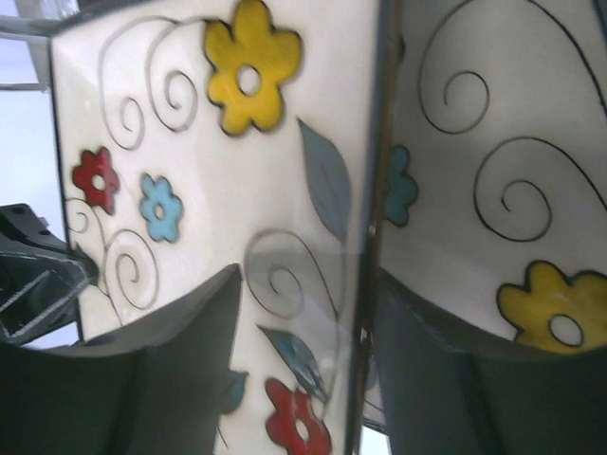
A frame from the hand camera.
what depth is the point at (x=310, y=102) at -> 13.3 centimetres.
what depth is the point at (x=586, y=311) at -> 11.2 centimetres.
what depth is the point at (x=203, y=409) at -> 9.6 centimetres.
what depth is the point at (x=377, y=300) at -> 12.6 centimetres.
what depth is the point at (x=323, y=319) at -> 14.3 centimetres.
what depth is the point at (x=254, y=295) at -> 16.2 centimetres.
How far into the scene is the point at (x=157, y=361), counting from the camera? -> 6.7 centimetres.
